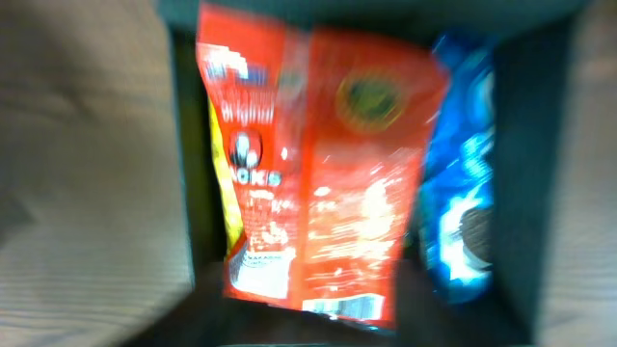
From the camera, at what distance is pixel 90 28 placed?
0.739ft

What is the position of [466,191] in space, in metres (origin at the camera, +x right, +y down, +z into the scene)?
(0.101, 0.012, 0.195)

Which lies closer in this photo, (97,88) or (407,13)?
(407,13)

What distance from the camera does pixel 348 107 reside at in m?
0.140

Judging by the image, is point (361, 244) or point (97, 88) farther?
point (97, 88)

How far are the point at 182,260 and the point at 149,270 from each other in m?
0.031

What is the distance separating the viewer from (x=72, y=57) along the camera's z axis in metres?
0.230

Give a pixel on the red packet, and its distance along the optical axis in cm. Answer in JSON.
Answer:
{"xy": [318, 173], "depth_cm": 14.4}

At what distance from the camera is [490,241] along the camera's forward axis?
201 millimetres

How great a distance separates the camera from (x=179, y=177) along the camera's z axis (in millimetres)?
245

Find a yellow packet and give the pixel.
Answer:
(221, 183)

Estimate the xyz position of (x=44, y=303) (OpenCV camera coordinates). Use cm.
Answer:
(-22.9, 11.5, 27.2)

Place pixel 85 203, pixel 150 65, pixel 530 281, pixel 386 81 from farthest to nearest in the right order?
1. pixel 85 203
2. pixel 150 65
3. pixel 530 281
4. pixel 386 81

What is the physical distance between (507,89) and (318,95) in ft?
0.389

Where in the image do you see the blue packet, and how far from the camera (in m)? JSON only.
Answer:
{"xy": [467, 201], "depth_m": 0.197}

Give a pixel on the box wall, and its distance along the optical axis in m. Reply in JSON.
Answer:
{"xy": [529, 145], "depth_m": 0.165}

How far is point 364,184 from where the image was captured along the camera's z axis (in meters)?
0.146

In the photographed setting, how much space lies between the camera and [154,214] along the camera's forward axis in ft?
0.825

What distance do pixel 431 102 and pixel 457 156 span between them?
0.066 m

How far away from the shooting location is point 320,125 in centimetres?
14.1

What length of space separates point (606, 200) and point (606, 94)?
0.079 meters
